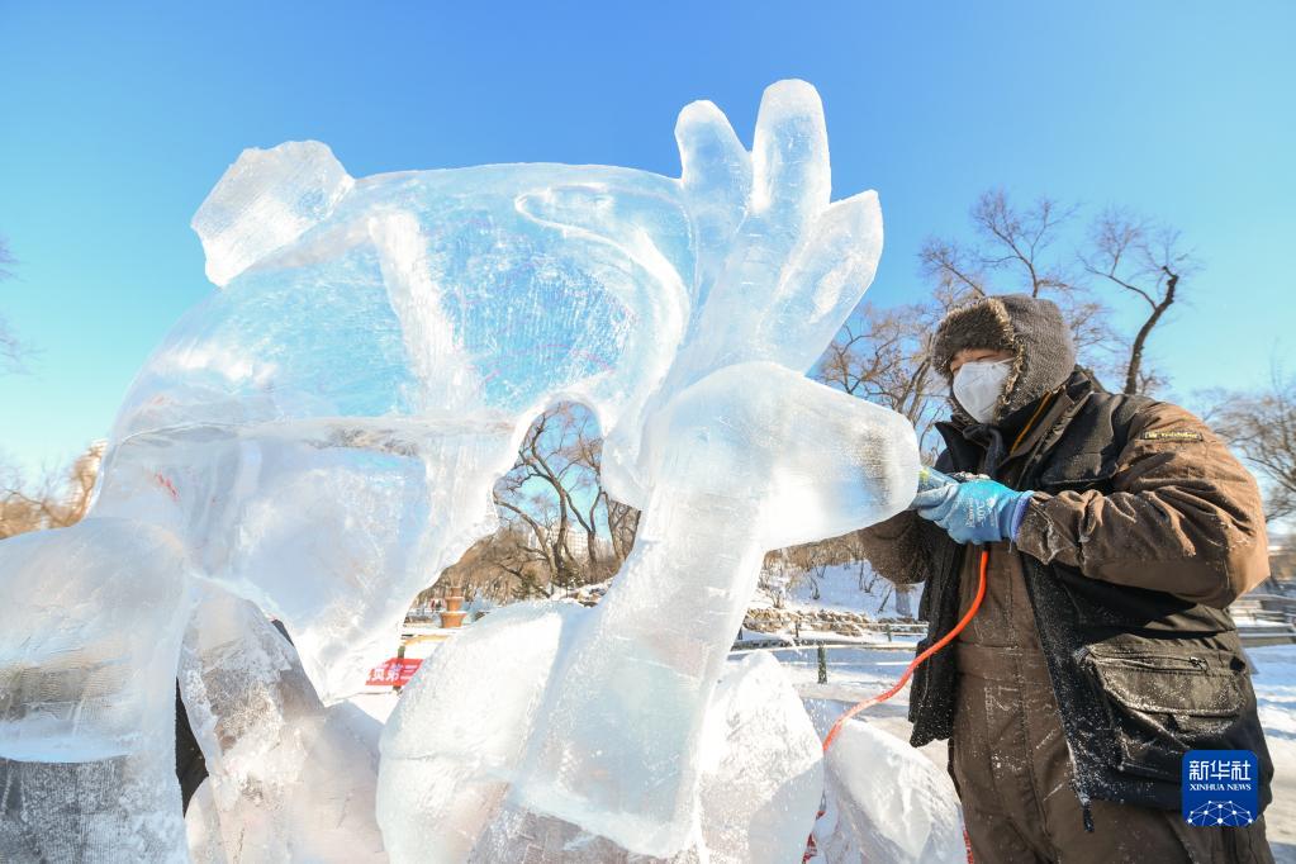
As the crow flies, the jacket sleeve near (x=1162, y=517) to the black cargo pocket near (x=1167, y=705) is 10.7 in.
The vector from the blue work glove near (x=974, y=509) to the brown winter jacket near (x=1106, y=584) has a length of 8.5 in.
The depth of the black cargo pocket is 46.2 in.
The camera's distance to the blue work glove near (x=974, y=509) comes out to 51.2 in.
